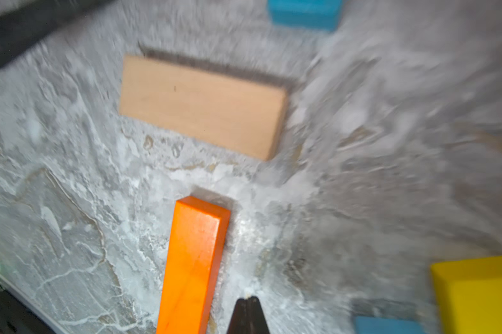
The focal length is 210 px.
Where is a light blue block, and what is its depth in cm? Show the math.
Position in the image: (309, 13)
Edge pixels: (270, 15), (339, 15)
Span in pixels = 339 - 270 = 69 px
Actual span ≈ 2.9 cm
Depth = focal length · actual span / span in pixels = 210 · 2.9 / 69 = 8.8 cm
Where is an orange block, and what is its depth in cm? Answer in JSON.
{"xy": [200, 222], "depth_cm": 11.2}
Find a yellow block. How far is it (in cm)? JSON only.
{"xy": [494, 294], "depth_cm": 7.8}
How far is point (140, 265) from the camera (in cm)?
15.0
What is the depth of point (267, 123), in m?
0.095
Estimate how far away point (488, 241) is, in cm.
8.8
